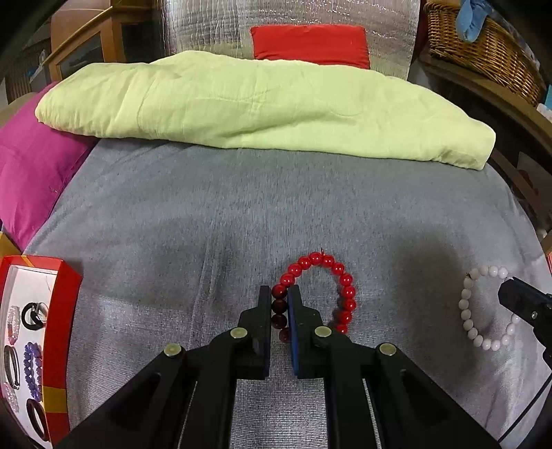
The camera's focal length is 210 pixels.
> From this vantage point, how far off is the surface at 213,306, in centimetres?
approx. 14 cm
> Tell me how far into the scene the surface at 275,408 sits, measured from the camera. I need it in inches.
approx. 4 in
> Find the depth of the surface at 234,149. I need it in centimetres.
approx. 26 cm
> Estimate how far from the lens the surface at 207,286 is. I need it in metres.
approx. 0.15 m
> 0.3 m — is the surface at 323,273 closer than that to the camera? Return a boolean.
true
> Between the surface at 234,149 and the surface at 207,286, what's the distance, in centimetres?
approx. 19 cm
